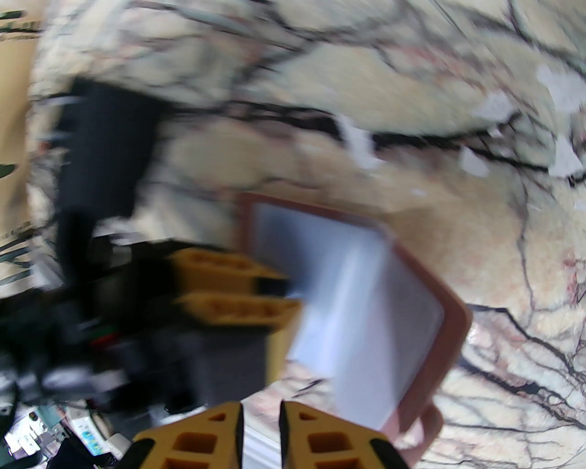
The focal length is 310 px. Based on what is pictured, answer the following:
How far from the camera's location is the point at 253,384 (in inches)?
4.92

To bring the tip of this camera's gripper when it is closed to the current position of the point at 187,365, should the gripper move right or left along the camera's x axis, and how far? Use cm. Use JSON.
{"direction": "left", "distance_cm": 3.2}

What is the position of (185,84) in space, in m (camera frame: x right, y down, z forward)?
(-0.052, -0.100, 0.178)

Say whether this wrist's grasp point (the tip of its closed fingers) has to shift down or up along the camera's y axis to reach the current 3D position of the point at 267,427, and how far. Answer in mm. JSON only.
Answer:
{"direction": "down", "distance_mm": 124}

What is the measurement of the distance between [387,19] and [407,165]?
74 mm

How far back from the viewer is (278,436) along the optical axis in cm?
23.7

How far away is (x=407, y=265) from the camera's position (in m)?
0.12

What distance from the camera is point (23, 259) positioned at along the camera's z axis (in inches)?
19.12

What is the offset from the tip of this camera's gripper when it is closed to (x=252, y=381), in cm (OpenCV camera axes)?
(-0.8, 1.4, 3.3)

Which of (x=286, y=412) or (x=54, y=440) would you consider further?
(x=54, y=440)

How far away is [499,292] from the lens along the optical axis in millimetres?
118

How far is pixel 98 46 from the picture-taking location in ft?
0.71

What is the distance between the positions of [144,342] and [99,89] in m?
0.08

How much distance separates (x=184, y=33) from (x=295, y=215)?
14.4 cm

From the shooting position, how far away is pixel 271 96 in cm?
15.3

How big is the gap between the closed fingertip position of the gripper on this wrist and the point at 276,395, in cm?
14.9

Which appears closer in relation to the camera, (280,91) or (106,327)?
(106,327)

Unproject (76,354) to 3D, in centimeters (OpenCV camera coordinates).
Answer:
(-7.5, 4.7, 9.8)

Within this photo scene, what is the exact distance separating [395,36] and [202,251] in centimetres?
14.7

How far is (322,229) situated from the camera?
150 mm

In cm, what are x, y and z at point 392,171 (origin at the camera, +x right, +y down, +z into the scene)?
(6.0, -3.1, 13.4)

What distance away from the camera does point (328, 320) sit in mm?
163

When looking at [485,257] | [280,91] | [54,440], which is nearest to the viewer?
[485,257]

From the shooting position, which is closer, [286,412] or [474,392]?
[286,412]

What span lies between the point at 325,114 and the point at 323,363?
0.14m

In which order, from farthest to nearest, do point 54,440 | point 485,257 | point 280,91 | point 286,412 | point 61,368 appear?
point 54,440 → point 280,91 → point 485,257 → point 61,368 → point 286,412

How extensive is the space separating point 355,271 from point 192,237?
117 millimetres
